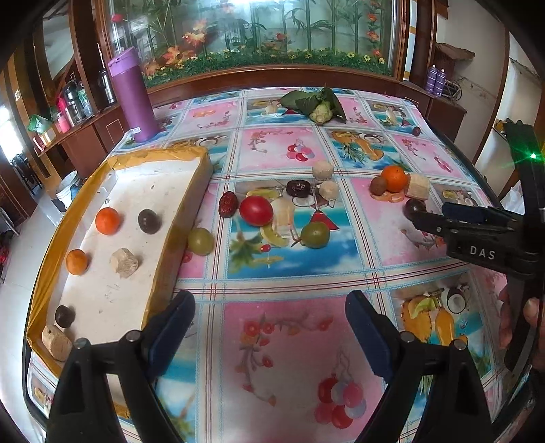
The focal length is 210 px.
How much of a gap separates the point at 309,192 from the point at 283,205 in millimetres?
32

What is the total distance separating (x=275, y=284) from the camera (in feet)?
0.568

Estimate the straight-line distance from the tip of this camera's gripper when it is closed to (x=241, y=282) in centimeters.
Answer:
5.1

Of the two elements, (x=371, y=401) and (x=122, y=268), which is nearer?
(x=371, y=401)

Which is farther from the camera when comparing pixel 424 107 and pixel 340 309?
pixel 424 107

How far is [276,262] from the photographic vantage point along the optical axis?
7.30 inches

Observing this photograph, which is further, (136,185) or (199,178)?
(136,185)

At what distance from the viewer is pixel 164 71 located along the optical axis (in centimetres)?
84.3

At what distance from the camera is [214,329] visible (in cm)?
15.2

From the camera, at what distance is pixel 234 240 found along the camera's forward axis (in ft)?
0.661

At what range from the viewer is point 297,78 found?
93.6cm

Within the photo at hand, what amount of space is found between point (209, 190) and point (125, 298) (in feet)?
0.517

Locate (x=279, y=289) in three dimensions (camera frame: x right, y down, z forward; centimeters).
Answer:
(0.9, 4.6, 17.0)

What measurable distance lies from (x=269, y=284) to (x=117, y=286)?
159 mm

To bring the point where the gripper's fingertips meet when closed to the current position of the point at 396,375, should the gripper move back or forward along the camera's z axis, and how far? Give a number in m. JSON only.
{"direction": "back", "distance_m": 0.082}

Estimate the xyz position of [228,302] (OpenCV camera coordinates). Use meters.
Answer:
(-0.034, 0.056, 0.165)

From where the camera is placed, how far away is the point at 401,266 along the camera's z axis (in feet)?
0.570

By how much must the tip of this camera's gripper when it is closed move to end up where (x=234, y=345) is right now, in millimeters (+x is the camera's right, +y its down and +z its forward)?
(-26, 50, 13)

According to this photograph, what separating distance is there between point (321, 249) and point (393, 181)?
13.1 centimetres

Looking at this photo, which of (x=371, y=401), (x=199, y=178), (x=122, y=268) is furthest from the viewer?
(x=199, y=178)

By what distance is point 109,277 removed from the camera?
0.584 feet

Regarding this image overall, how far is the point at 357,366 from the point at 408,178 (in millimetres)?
221

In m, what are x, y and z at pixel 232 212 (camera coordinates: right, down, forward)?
(-0.038, -0.023, 0.215)

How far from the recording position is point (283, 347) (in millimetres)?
141

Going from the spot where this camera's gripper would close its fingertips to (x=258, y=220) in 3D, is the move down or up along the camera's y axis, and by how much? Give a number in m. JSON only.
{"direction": "up", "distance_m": 0.048}

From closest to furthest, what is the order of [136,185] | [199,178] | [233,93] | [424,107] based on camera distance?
[199,178] → [136,185] → [233,93] → [424,107]
